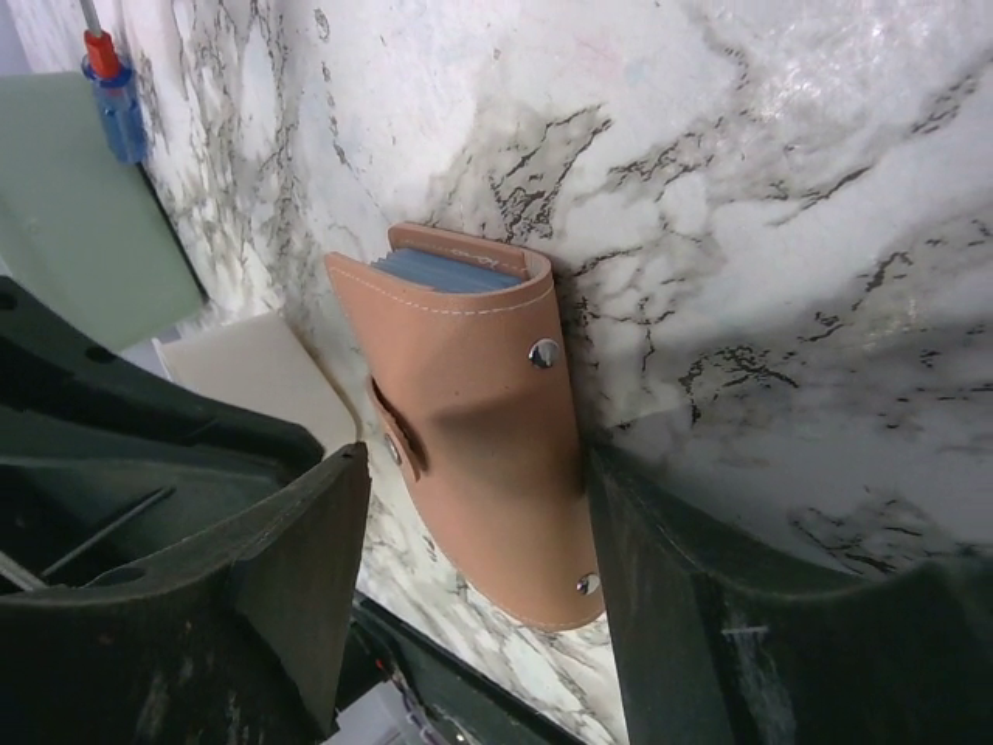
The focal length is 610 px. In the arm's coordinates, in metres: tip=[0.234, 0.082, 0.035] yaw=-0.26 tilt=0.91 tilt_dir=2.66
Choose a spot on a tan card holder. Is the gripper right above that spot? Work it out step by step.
Tan card holder: pixel (470, 391)
Going straight down, the gripper lands at: (477, 456)
Offset right in the picture ≈ 0.002 m
Offset up in the picture ≈ 0.023 m
Picture right, in the arm's axes = (cos(yaw), sin(yaw)) = (cos(-0.26), sin(-0.26)) = (0.966, -0.257)
Picture up, in the arm's axes = (-sin(yaw), cos(yaw)) = (0.257, 0.966)
Move = offset right × picture right + offset up × picture up = 0.002 × (0.966, -0.257) + 0.023 × (0.257, 0.966) = (0.008, 0.022) m
New position = tip + move = (0.234, 0.082) + (0.008, 0.022) = (0.242, 0.104) m
Length of the move = √(0.008² + 0.022²) = 0.023 m
Lined up (within 0.02 m)? 0.023 ≥ 0.02, so no
